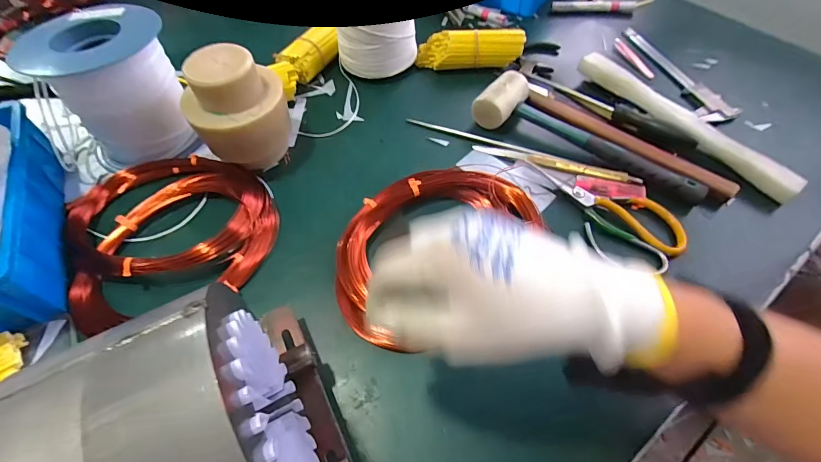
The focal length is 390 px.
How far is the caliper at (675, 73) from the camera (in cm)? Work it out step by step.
Edge pixels: (622, 33), (735, 118)
Actual span ≈ 20.8 cm
Span in the image = √((735 − 622)² + (118 − 33)²) = 141 px
Distance = focal length × actual span ÷ span in the image = 390 × 20.8 ÷ 141 = 57.5 cm
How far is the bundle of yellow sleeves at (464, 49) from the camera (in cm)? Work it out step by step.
Edge pixels: (418, 50), (524, 48)
Actual span ≈ 15.8 cm
Span in the image = √((524 − 418)² + (50 − 48)²) = 106 px
Distance = focal length × actual span ÷ span in the image = 390 × 15.8 ÷ 106 = 58.1 cm
